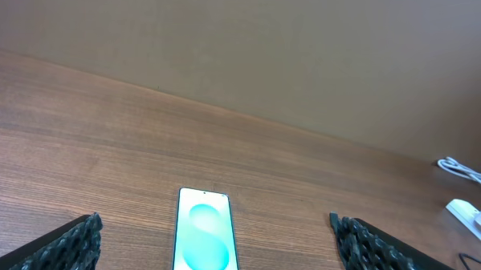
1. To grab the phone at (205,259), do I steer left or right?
left
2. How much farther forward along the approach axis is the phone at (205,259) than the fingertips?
0.113 m
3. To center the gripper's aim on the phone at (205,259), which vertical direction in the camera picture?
down
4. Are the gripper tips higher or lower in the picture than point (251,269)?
higher
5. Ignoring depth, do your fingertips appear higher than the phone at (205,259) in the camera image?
yes
